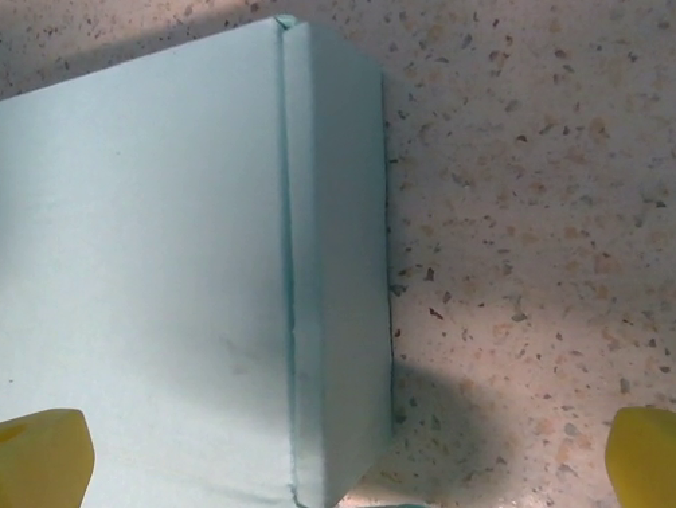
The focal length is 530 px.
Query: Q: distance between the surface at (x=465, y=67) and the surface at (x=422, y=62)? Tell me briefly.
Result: I'd say 12 mm.
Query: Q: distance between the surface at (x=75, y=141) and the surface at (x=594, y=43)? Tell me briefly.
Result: I'd say 133 mm.
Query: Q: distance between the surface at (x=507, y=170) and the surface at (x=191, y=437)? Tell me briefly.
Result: I'd say 99 mm.
